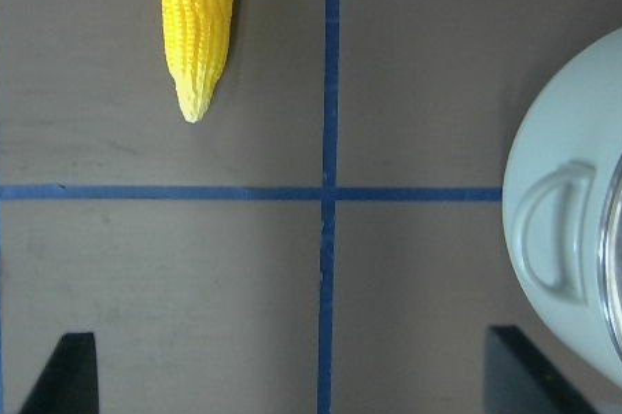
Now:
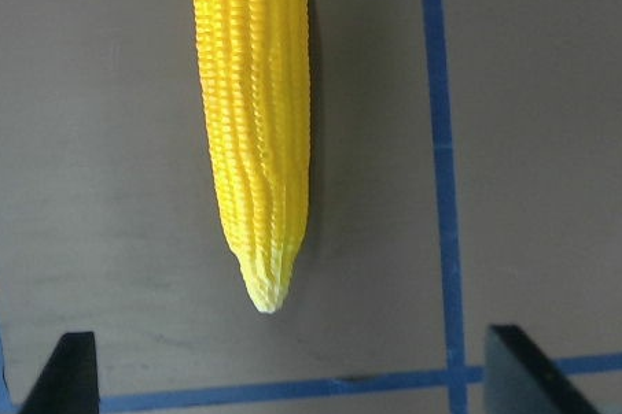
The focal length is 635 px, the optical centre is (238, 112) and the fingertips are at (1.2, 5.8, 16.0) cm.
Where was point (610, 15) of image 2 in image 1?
out of view
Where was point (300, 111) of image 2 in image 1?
out of view
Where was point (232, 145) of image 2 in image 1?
out of view
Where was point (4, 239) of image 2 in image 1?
[6, 58]
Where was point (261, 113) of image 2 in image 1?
out of view
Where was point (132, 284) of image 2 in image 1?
[96, 101]
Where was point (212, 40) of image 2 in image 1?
out of view
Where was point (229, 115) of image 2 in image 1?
out of view
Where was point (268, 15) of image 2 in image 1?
out of view
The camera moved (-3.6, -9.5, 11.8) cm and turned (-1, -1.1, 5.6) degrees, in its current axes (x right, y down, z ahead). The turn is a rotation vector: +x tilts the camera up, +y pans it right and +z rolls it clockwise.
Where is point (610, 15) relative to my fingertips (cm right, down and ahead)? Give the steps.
Match in image 1: out of view, so can't triangulate
Depth ~ 31.0 cm
Right of the camera = (x - centre x) * depth / focal length = (610 - 238) * 31.0 / 635 = 18.2 cm
Down from the camera = (y - centre y) * depth / focal length = (15 - 112) * 31.0 / 635 = -4.7 cm
From the fingertips = (right, down, depth) - fingertips = (18.2, -4.7, 31.0) - (1.2, 5.8, 16.0) = (17.0, -10.5, 15.0) cm
Between the fingers? no
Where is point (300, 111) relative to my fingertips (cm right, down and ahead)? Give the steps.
Match in image 1: out of view, so can't triangulate
Depth ~ 28.2 cm
Right of the camera = (x - centre x) * depth / focal length = (300 - 238) * 28.2 / 635 = 2.8 cm
Down from the camera = (y - centre y) * depth / focal length = (111 - 112) * 28.2 / 635 = 0.0 cm
From the fingertips = (right, down, depth) - fingertips = (2.8, 0.0, 28.2) - (1.2, 5.8, 16.0) = (1.6, -5.8, 12.2) cm
Between the fingers? no
